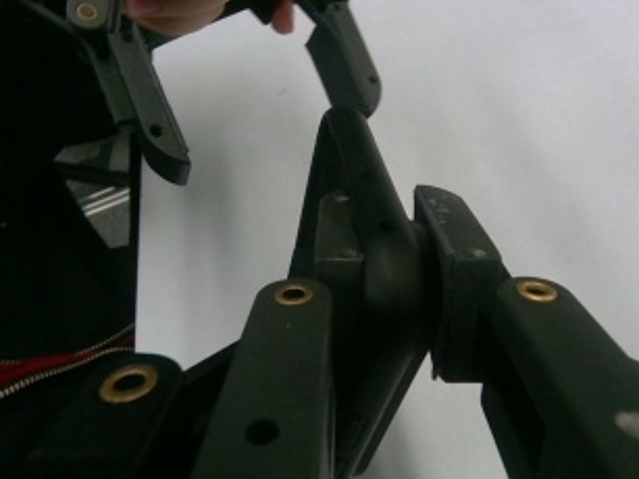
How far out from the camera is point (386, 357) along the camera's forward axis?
3.14 inches

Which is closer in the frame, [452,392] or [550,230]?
[452,392]

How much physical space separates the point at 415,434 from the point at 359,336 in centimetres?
15.6

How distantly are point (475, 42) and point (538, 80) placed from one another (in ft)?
0.215

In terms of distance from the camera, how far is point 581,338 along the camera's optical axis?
60 millimetres

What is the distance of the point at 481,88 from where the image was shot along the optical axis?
1.038 feet

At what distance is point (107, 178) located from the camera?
4.358 feet

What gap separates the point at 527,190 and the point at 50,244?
0.359 metres

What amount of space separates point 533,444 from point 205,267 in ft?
0.890

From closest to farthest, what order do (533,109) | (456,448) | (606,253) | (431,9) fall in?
1. (456,448)
2. (606,253)
3. (533,109)
4. (431,9)

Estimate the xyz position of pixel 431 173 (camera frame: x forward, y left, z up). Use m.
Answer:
(0.290, -0.074, 0.043)

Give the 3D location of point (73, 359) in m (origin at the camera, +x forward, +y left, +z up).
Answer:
(0.302, 0.156, -0.077)

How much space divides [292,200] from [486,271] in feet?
0.813

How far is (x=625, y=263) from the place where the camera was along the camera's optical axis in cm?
22.0

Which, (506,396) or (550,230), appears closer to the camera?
(506,396)

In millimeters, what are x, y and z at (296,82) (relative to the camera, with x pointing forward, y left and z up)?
(384, 18, 133)

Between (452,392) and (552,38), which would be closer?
(452,392)

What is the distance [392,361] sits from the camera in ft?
0.263

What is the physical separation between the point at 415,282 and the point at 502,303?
0.60 inches

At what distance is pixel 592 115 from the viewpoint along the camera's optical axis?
0.274 metres

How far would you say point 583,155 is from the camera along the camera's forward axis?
10.28 inches

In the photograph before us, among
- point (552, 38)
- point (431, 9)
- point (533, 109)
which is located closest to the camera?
point (533, 109)

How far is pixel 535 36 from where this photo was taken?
32.8 centimetres
